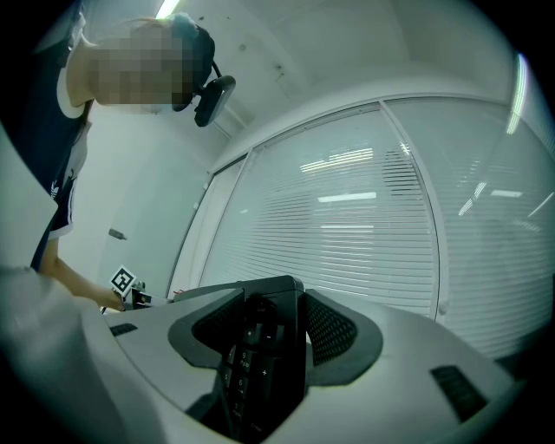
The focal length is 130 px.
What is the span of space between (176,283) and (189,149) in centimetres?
192.7

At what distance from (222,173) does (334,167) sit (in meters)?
1.679

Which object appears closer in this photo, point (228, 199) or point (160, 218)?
point (228, 199)

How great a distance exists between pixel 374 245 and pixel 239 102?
2.768m

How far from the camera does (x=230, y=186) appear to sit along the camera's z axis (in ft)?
4.765

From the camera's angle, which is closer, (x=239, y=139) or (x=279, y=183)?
(x=279, y=183)

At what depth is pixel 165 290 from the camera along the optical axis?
51.47 inches

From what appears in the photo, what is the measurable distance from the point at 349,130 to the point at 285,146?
0.532m

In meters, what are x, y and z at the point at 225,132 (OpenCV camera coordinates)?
(-0.939, -1.744, 2.145)

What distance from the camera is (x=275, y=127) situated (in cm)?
126.3

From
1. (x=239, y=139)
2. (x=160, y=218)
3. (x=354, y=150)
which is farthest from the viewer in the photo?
(x=239, y=139)

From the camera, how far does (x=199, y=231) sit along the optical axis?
1462 mm

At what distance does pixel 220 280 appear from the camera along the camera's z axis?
75.5cm

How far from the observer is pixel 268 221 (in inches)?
29.43

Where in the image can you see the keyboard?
(259, 352)

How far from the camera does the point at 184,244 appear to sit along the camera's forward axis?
61.15 inches

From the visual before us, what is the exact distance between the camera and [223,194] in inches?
58.30

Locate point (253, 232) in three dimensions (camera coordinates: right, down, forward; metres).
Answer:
(-0.127, 0.060, 0.775)
